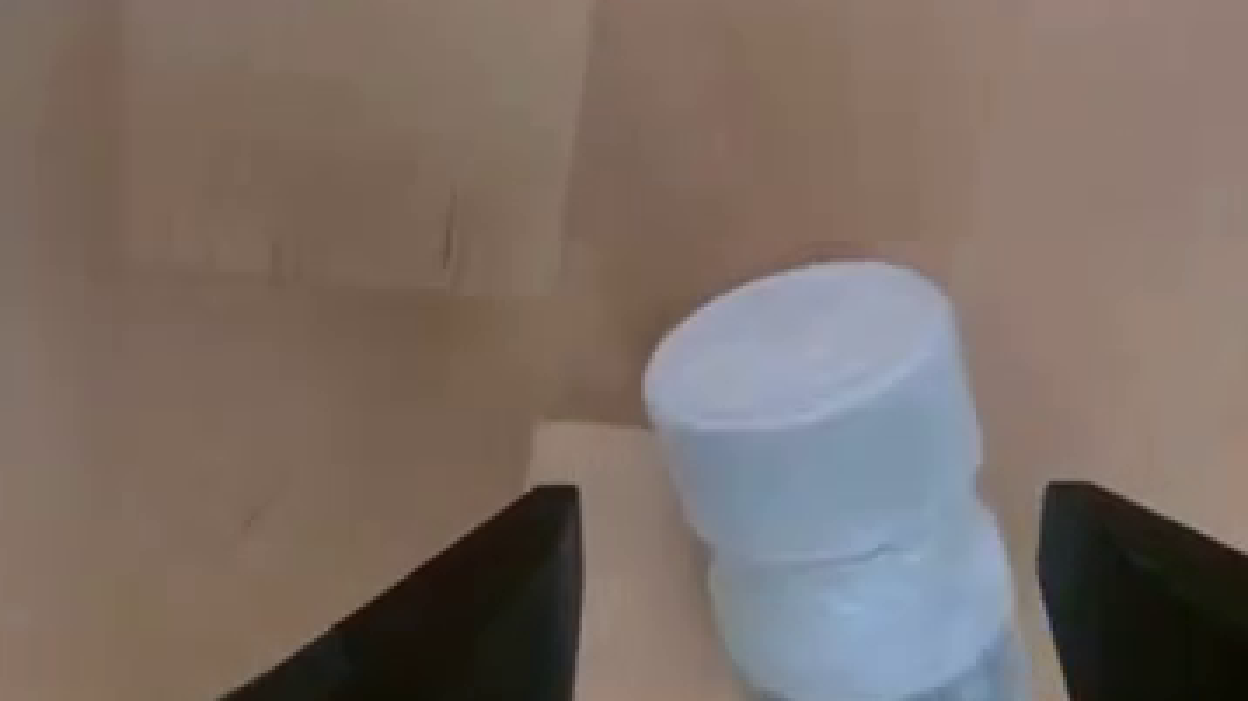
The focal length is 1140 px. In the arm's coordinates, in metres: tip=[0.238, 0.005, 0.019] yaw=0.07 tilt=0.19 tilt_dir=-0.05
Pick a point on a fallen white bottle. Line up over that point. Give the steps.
Fallen white bottle: pixel (841, 587)
Where the gripper would land: (790, 542)
Offset right in the image ≈ 0.005 m
Offset up in the image ≈ -0.004 m
Image right, in the arm's axes = (cos(yaw), sin(yaw)) = (cos(0.07), sin(0.07)) = (0.998, 0.070)
Image up, in the arm's axes = (-sin(yaw), cos(yaw)) = (-0.070, 0.998)
Move = offset right × image right + offset up × image up = 0.005 × (0.998, 0.070) + (-0.004) × (-0.070, 0.998) = (0.005, -0.004) m
Goal = tip + move = (0.238, 0.005) + (0.005, -0.004) = (0.243, 0.001) m
Length of the move = √(0.005² + (-0.004)²) = 0.006 m
Lined up before the move (within 0.02 m)? 0.006 < 0.02, so yes
